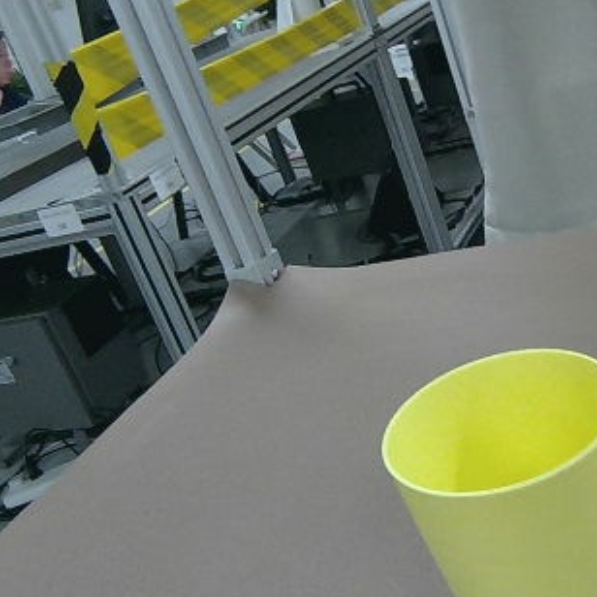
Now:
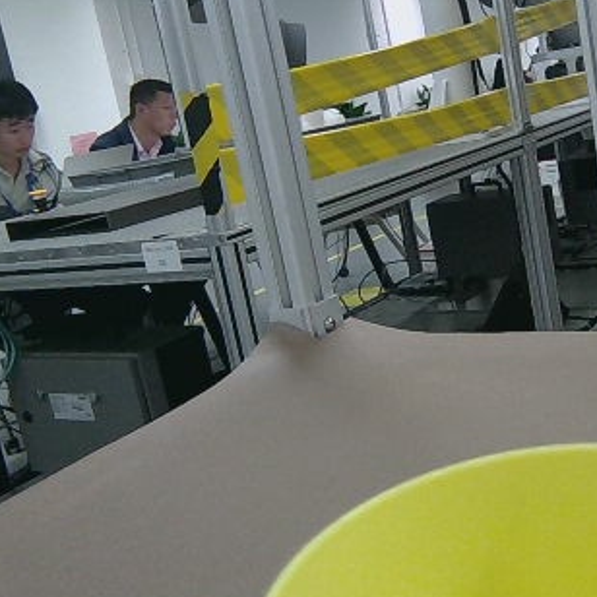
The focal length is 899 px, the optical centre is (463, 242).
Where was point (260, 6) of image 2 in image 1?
[172, 35]
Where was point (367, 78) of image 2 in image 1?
[217, 12]
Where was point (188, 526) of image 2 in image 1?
[232, 441]
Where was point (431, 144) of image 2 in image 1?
[290, 64]
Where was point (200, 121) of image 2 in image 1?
[73, 89]
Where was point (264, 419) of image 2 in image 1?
[252, 358]
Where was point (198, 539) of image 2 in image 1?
[244, 448]
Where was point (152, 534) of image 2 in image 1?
[208, 451]
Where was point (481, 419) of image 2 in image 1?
[414, 329]
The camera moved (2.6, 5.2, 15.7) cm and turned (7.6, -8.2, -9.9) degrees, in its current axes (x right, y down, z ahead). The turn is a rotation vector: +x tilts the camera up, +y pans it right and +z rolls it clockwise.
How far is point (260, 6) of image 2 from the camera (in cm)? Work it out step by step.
Same point in image 1: (172, 35)
Lens distortion: small
Corrected for the turn = (172, 35) rotated by (-7.6, 8.2, 9.9) degrees = (341, 128)
Disparity in y = 128 − 6 = 122 px
Pixels from centre = 128 − 242 = -114 px
Depth = (focal length × move down − pixels from centre × move ahead) ÷ disparity = (899 × 5.2 − (-114) × 15.7) ÷ 122 = (4674.8 − (-1789.8)) ÷ 122 = 6464.6 ÷ 122 = 53.0 cm
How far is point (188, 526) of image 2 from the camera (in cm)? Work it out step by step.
Same point in image 1: (232, 441)
Lens distortion: small
Corrected for the turn = (232, 441) rotated by (-7.6, 8.2, 9.9) degrees = (318, 530)
Disparity in x = 318 − 188 = 130 px
Pixels from centre = 318 − 463 = -145 px
Depth = (focal length × move right − pixels from centre × move ahead) ÷ disparity = (899 × 2.6 − (-145) × 15.7) ÷ 130 = (2337.4 − (-2276.5)) ÷ 130 = 4613.9 ÷ 130 = 35.5 cm
